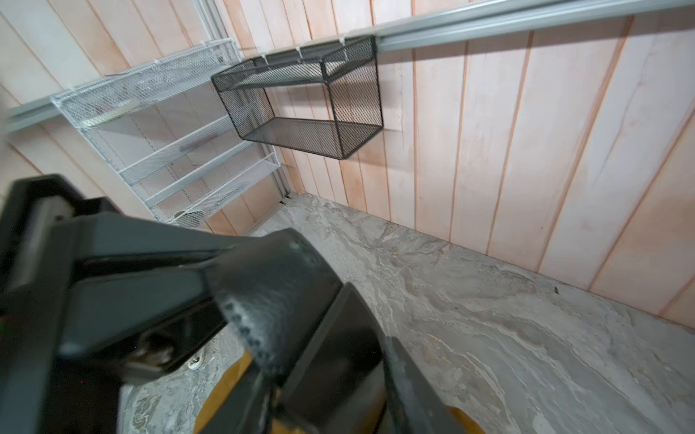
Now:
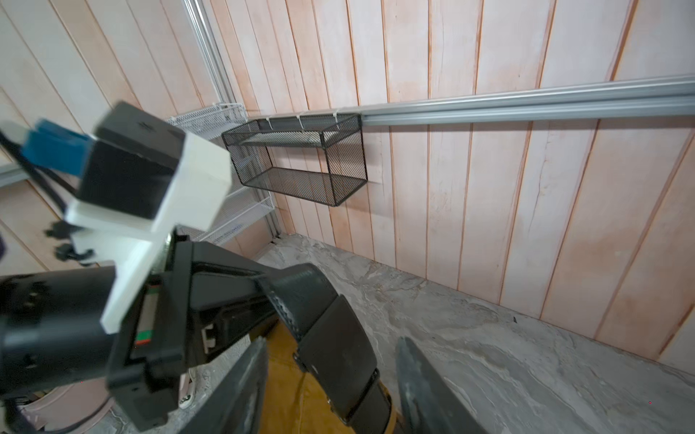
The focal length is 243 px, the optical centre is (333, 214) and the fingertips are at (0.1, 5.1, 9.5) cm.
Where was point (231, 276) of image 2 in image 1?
[154, 271]
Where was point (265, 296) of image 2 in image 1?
[213, 298]
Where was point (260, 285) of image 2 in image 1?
[207, 281]
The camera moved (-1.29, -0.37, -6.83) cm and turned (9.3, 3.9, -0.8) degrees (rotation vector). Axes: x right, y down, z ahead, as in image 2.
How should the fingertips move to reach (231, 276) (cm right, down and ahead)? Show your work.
In image 1: (154, 271)
Lens distortion: small
Corrected for the turn = (154, 271) rotated by (-9.3, -3.9, 0.8) degrees = (115, 316)
Parallax in x = 115 - 231 = -116 px
Pixels from centre = 115 - 333 = -218 px
Depth = (focal length * move right - pixels from centre * move ahead) / parallax = (243 * (-1.29) - (-218) * (-6.83)) / (-116) = (-313.47 - 1488.94) / (-116) = -1802.41 / (-116) = 15.5 cm
Right of the camera ~ -6.5 cm
Down from the camera ~ 3.7 cm
Offset = (right, down, depth) - fingertips = (-6.5, 3.7, 15.5) - (0.1, 5.1, 9.5) = (-6.6, -1.4, 6.0) cm
Between the fingers? no
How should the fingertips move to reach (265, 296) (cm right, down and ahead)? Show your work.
In image 1: (213, 298)
Lens distortion: small
Corrected for the turn = (213, 298) rotated by (-9.3, -3.9, 0.8) degrees = (180, 348)
Parallax in x = 180 - 265 = -85 px
Pixels from centre = 180 - 333 = -153 px
Depth = (focal length * move right - pixels from centre * move ahead) / parallax = (243 * (-1.29) - (-153) * (-6.83)) / (-85) = (-313.47 - 1044.99) / (-85) = -1358.46 / (-85) = 16.0 cm
Right of the camera ~ -4.5 cm
Down from the camera ~ 5.0 cm
Offset = (right, down, depth) - fingertips = (-4.5, 5.0, 16.0) - (0.1, 5.1, 9.5) = (-4.6, -0.1, 6.5) cm
Between the fingers? no
